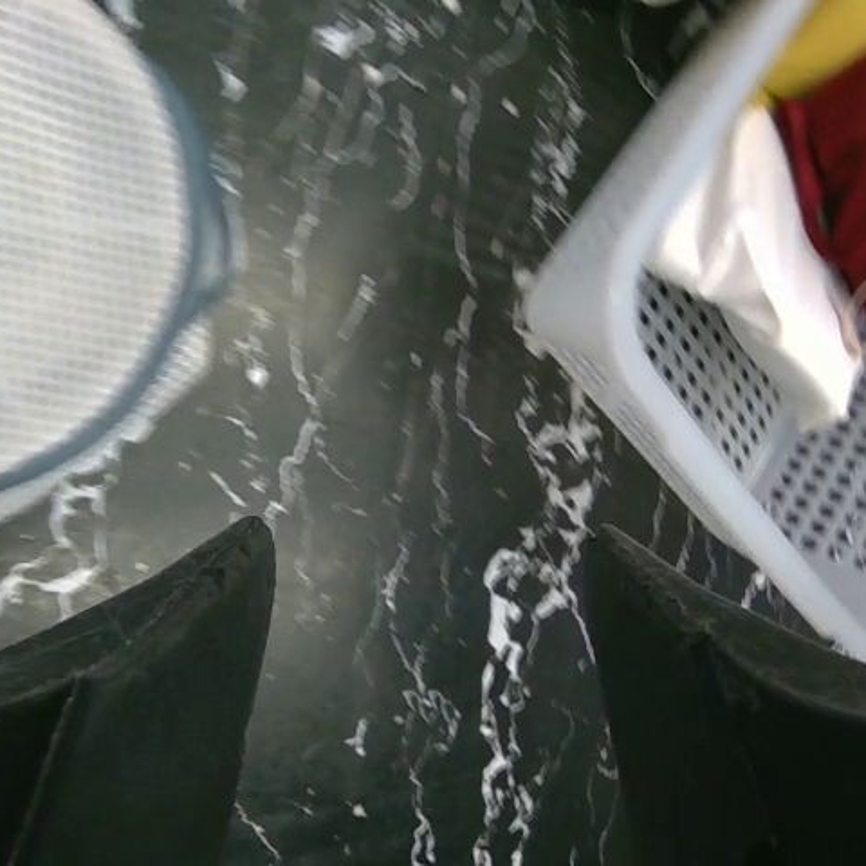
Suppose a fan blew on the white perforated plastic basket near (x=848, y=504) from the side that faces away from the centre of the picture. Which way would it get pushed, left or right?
left
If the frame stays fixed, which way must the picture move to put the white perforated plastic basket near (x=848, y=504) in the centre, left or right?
left
